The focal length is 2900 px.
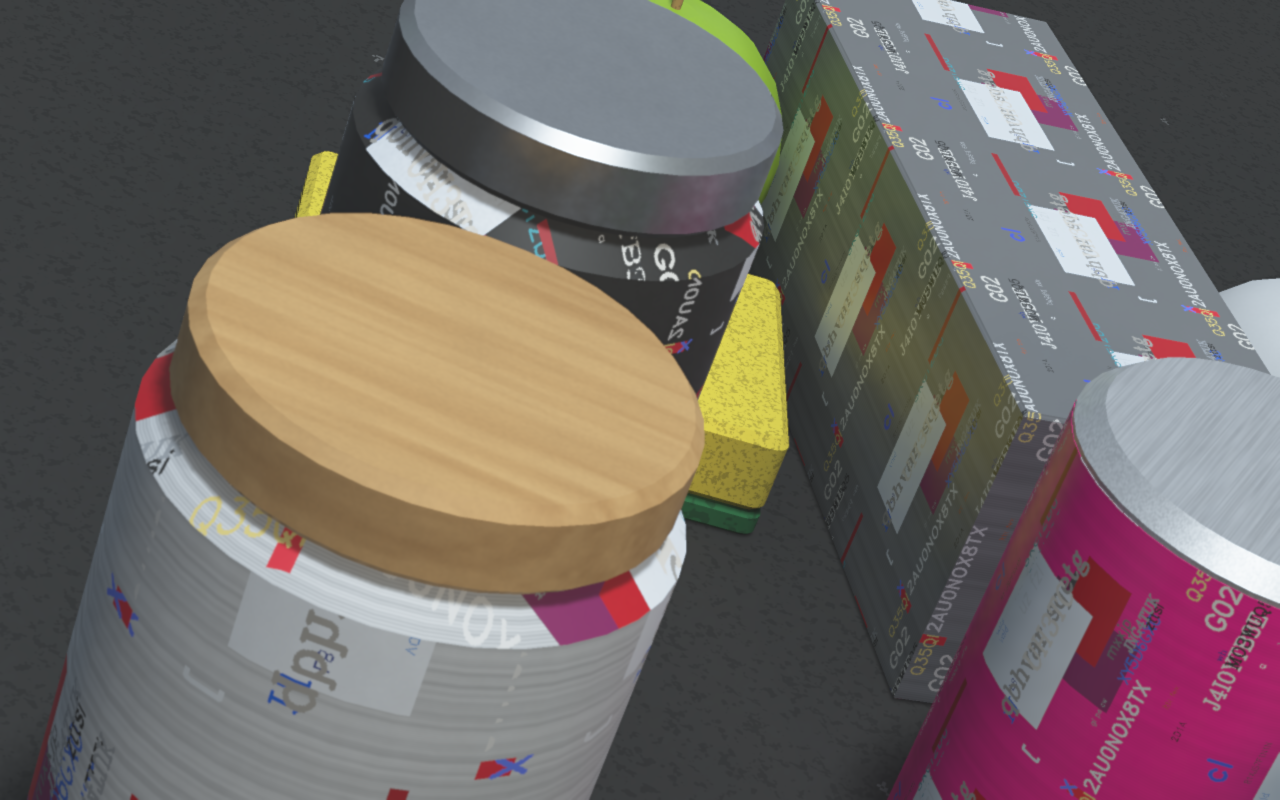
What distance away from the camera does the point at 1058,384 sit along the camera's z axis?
0.570 meters

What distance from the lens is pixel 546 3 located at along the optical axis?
1.607 ft

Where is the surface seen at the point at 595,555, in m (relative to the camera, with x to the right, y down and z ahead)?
(-0.006, 0.021, 0.386)

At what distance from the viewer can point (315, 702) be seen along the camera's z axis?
38.5 cm

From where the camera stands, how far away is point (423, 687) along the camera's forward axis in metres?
0.384

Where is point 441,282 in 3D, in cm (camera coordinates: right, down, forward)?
(-2.9, -1.7, 41.8)

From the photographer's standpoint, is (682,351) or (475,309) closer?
(475,309)

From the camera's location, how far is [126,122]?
692 mm

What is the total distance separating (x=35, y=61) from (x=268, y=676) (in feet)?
1.156

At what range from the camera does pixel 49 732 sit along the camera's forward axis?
42.9cm

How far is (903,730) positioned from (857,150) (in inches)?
5.64

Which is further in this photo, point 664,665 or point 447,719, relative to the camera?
point 664,665

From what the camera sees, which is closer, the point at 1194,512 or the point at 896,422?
the point at 1194,512

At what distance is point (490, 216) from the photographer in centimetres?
45.8

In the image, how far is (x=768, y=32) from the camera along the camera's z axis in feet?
2.827

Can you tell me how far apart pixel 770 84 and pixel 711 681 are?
17.2cm

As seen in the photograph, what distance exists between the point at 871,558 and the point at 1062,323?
0.213 feet
